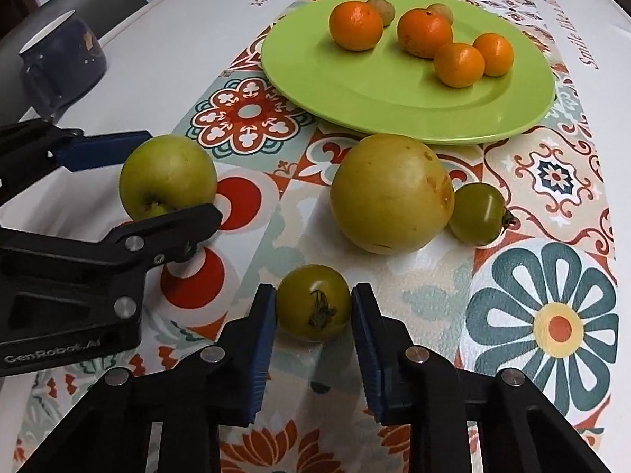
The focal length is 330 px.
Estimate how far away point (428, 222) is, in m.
0.112
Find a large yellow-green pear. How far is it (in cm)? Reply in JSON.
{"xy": [391, 193], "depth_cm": 11.0}
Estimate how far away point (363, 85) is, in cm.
20.2
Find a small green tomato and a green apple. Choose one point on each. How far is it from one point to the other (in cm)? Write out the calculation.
Small green tomato: pixel (313, 302), depth ≈ 11.2 cm
Green apple: pixel (169, 177), depth ≈ 12.9 cm
Difference across the image ≈ 7.6 cm
Depth difference = 12.9 − 11.2 = 1.7 cm
Total distance = √(difference across the image² + depth difference²) = √(7.6² + 1.7²) = 7.8 cm
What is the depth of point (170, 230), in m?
0.119
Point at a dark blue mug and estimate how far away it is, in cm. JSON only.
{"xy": [63, 58], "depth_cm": 22.7}
